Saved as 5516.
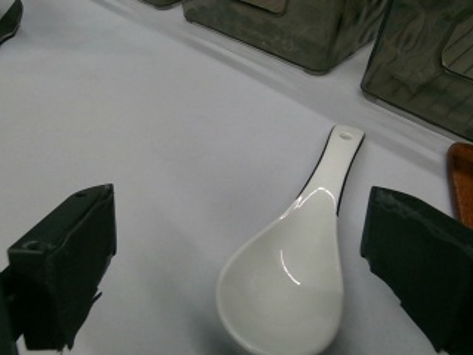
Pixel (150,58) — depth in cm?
about 25cm

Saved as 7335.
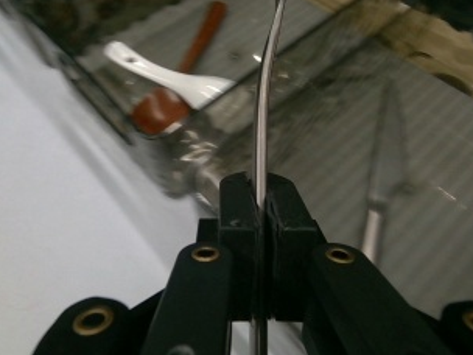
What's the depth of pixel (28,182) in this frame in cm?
about 24cm

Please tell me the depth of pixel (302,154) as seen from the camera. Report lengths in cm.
about 25cm

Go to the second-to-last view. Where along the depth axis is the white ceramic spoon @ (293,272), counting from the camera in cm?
about 12cm

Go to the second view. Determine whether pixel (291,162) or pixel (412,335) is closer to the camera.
pixel (412,335)

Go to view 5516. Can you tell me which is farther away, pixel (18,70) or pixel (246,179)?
pixel (18,70)

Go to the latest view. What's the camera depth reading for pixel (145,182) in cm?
about 24cm

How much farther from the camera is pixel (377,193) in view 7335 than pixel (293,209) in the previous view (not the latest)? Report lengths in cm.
10cm

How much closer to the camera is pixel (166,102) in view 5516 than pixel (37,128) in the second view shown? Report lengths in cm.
5cm

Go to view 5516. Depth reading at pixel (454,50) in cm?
about 23cm

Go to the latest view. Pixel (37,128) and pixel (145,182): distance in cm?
about 11cm

